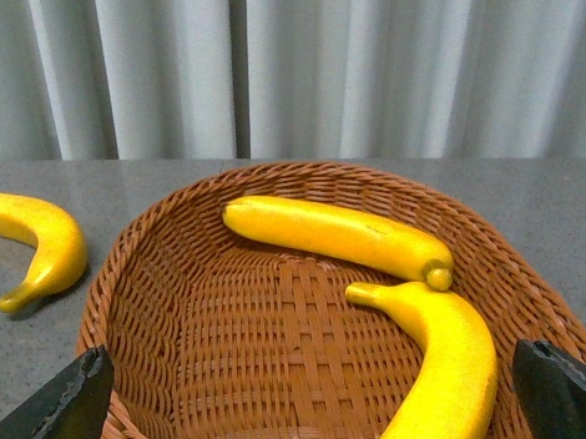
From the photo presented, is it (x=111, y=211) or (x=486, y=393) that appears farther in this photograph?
(x=111, y=211)

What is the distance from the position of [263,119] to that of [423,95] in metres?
0.206

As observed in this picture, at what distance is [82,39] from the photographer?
0.597 m

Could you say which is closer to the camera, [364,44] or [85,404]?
[85,404]

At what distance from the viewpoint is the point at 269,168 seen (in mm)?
433

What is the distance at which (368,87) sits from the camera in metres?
0.629

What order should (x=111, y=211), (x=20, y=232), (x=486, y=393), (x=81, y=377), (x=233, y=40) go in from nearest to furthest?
(x=81, y=377)
(x=486, y=393)
(x=20, y=232)
(x=111, y=211)
(x=233, y=40)

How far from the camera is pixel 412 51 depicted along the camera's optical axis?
0.630 m

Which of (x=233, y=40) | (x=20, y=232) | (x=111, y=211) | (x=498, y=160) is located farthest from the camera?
(x=498, y=160)

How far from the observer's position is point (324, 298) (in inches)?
14.17

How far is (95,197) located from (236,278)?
243 mm

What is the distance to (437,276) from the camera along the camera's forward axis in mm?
305

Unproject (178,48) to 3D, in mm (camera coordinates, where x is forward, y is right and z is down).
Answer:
(607, -140, -209)

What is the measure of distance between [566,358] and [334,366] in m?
0.218

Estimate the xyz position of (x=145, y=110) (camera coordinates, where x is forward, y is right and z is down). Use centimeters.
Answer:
(62.7, -18.8, -13.9)

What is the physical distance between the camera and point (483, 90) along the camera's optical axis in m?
0.658

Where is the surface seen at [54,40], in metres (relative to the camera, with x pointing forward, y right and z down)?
(0.571, -0.280, -0.210)

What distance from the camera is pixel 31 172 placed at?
591 millimetres

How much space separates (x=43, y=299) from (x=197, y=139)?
336mm

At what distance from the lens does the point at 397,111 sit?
0.667 metres

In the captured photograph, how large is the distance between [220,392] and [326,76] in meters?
0.461

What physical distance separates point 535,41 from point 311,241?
1.416 ft

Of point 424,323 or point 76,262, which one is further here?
point 76,262
